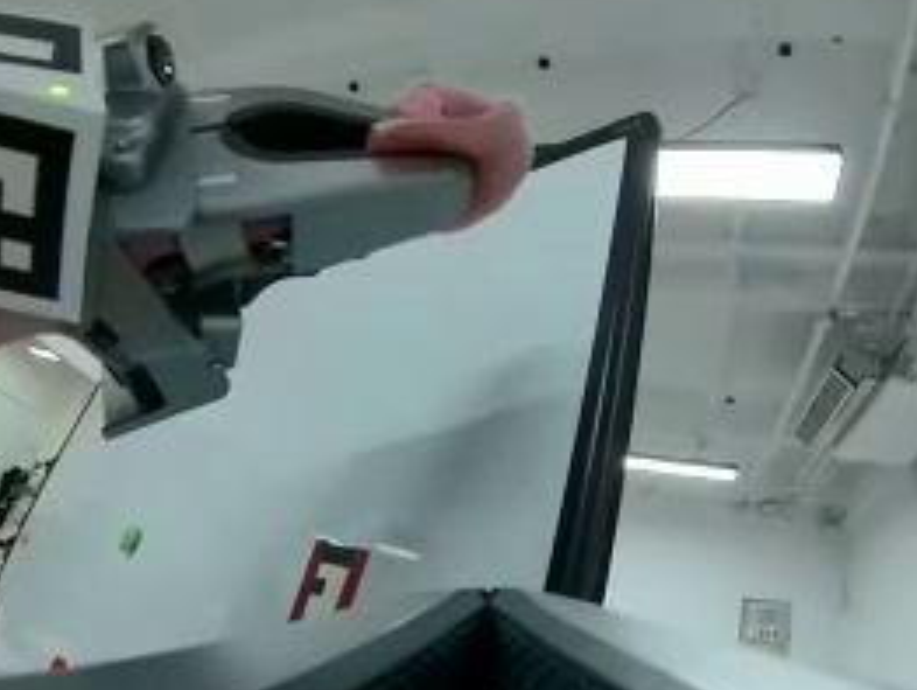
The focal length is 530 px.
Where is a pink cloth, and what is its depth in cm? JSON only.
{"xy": [449, 124], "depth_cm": 18.7}
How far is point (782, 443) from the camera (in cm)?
367.4
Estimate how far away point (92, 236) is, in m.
0.131
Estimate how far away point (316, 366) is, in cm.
44.2
